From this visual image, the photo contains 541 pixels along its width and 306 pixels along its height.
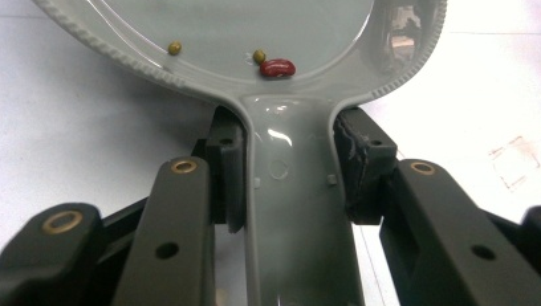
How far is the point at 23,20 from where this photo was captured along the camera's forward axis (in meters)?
0.112

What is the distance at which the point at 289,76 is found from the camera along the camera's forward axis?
0.384 ft

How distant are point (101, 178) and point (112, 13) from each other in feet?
0.192

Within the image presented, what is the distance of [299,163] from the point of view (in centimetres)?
8.8

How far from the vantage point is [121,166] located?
109 mm

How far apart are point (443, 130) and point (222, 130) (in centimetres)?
15.1

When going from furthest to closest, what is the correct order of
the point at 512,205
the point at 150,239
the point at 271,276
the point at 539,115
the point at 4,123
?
the point at 539,115
the point at 512,205
the point at 4,123
the point at 271,276
the point at 150,239

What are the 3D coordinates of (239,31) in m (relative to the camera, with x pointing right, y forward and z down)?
(-0.013, 0.115, -0.049)

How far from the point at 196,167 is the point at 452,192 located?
63 millimetres

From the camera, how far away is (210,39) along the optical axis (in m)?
0.110

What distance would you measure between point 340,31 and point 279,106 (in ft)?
0.197

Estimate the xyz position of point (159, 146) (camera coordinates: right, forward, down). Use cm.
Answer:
(-4.5, 11.6, -0.3)

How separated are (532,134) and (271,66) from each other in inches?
8.26

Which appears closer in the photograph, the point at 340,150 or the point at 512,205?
the point at 340,150

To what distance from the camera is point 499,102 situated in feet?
0.668

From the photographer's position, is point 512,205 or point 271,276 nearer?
point 271,276

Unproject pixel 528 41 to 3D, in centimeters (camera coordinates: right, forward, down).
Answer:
(21.8, 24.3, -9.4)

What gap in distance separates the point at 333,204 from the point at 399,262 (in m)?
0.022

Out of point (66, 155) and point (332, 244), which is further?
point (66, 155)

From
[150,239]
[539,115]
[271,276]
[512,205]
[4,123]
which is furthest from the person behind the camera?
[539,115]

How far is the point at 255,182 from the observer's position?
84mm

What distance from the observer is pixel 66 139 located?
0.345ft

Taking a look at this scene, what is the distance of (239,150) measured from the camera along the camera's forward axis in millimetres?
77
